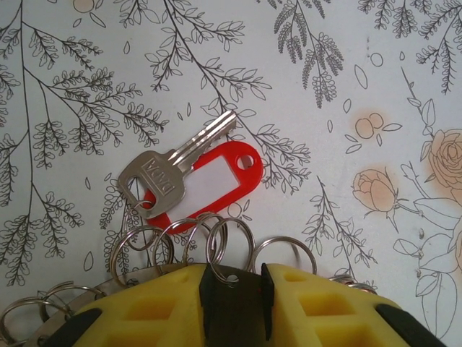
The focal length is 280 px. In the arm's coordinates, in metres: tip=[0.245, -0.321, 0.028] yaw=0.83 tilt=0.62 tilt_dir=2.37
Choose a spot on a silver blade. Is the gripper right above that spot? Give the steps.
Silver blade: at (188, 153)
Where the gripper would land: (238, 273)
Error right in the picture ≈ -0.018 m
Error up in the picture ≈ 0.045 m
Picture right, in the arm's axes = (cos(yaw), sin(yaw)) = (cos(0.83), sin(0.83)) = (0.675, 0.738)
Picture up, in the arm's axes = (-sin(yaw), cos(yaw)) = (-0.738, 0.675)
Move = error right × picture right + error up × picture up = -0.018 × (0.675, 0.738) + 0.045 × (-0.738, 0.675) = (-0.045, 0.017) m
Target = tip + move = (0.245, -0.321) + (-0.045, 0.017) = (0.200, -0.304) m
Distance to move = √((-0.045)² + 0.017²) = 0.048 m
Lined up (within 0.02 m)? 0.048 ≥ 0.02, so no
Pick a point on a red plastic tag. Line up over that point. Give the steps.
Red plastic tag: at (247, 175)
Where the gripper would land: (238, 273)
Error right in the picture ≈ 0.005 m
Error up in the picture ≈ 0.036 m
Picture right, in the arm's axes = (cos(yaw), sin(yaw)) = (cos(0.83), sin(0.83)) = (0.675, 0.738)
Picture up, in the arm's axes = (-sin(yaw), cos(yaw)) = (-0.738, 0.675)
Move = error right × picture right + error up × picture up = 0.005 × (0.675, 0.738) + 0.036 × (-0.738, 0.675) = (-0.023, 0.028) m
Target = tip + move = (0.245, -0.321) + (-0.023, 0.028) = (0.222, -0.293) m
Distance to move = √((-0.023)² + 0.028²) = 0.036 m
Already lined up (within 0.02 m)? 0.036 ≥ 0.02, so no
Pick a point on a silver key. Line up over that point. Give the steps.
Silver key: at (162, 173)
Where the gripper would land: (238, 273)
Error right in the picture ≈ -0.029 m
Error up in the picture ≈ 0.037 m
Picture right, in the arm's axes = (cos(yaw), sin(yaw)) = (cos(0.83), sin(0.83)) = (0.675, 0.738)
Picture up, in the arm's axes = (-sin(yaw), cos(yaw)) = (-0.738, 0.675)
Move = error right × picture right + error up × picture up = -0.029 × (0.675, 0.738) + 0.037 × (-0.738, 0.675) = (-0.047, 0.004) m
Target = tip + move = (0.245, -0.321) + (-0.047, 0.004) = (0.198, -0.317) m
Distance to move = √((-0.047)² + 0.004²) = 0.047 m
Already lined up (within 0.02 m)? 0.047 ≥ 0.02, so no
